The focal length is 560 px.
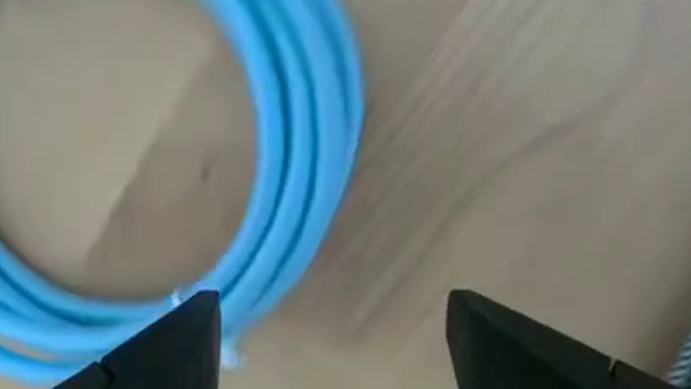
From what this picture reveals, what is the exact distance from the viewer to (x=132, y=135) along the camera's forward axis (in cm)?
14.5

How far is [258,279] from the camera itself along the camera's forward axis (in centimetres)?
13.1

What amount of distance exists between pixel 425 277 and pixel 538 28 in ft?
0.214

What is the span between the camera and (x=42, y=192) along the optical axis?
149 mm

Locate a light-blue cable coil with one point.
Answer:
[68, 120]

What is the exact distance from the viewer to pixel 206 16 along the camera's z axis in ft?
0.459

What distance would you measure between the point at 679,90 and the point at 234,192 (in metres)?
0.108

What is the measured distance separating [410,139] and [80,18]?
92 millimetres

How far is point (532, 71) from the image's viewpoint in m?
0.138

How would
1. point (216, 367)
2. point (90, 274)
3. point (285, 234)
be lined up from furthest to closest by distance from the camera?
point (90, 274) > point (285, 234) > point (216, 367)

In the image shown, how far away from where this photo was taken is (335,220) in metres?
0.146

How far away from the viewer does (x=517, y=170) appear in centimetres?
14.2

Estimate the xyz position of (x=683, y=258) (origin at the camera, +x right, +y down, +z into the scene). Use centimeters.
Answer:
(8.0, 1.5, 14.3)

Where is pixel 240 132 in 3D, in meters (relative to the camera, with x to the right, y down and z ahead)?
(-0.027, -0.016, 0.144)

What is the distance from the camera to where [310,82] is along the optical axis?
12.7 centimetres

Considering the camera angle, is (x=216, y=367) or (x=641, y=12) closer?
(x=216, y=367)

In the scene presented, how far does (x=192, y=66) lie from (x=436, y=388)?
106mm

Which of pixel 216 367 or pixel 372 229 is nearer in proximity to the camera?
pixel 216 367
